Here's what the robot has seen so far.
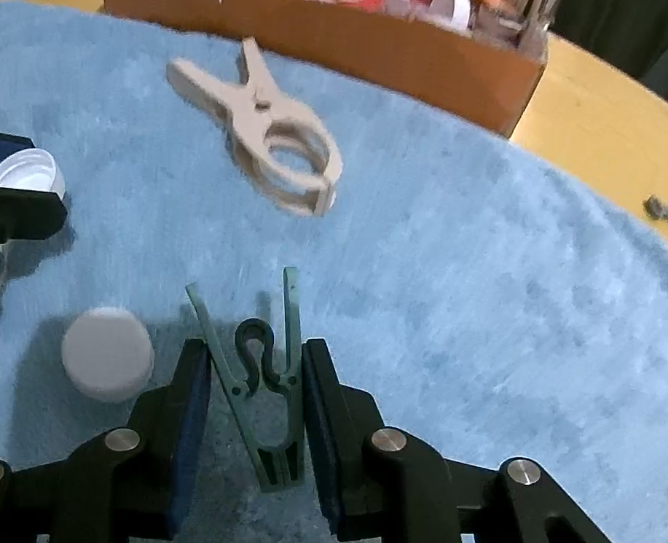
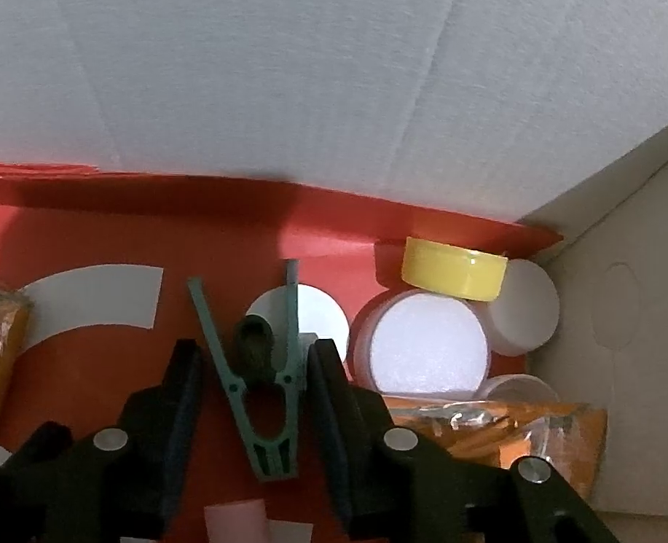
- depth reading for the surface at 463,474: 7.8 cm
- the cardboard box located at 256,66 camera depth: 7.8 cm
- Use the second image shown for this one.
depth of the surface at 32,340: 11.7 cm
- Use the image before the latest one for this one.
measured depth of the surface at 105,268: 15.9 cm
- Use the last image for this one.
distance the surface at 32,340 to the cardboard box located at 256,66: 10.8 cm
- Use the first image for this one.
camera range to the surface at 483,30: 25.9 cm
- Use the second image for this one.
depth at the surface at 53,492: 6.1 cm
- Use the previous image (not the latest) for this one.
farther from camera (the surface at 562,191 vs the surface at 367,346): The surface at 562,191
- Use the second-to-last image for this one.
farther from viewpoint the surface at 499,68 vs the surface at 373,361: The surface at 499,68
